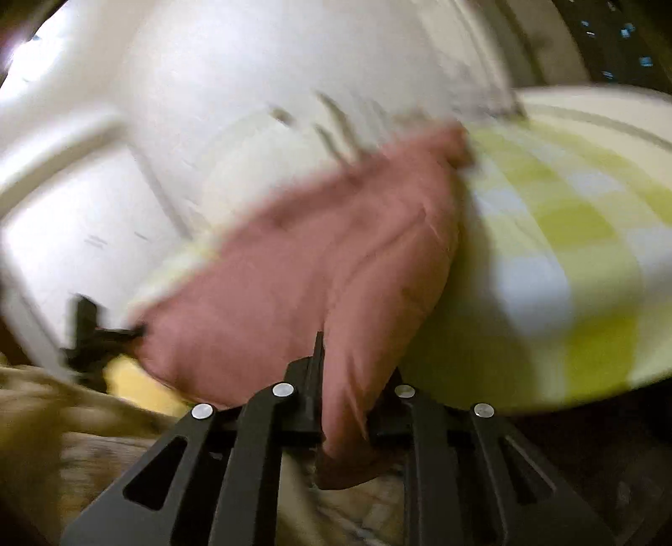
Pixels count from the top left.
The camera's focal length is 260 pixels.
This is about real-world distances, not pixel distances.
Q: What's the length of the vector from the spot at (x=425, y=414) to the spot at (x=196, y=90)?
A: 7.1 ft.
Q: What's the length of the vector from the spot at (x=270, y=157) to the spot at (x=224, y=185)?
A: 1.6 ft.
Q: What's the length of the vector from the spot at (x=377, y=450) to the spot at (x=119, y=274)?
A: 8.8 ft.
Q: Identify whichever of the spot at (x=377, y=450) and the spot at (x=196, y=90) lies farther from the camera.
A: The spot at (x=196, y=90).
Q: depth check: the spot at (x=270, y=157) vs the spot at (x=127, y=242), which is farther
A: The spot at (x=127, y=242).
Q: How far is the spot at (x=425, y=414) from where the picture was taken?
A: 0.2 ft.
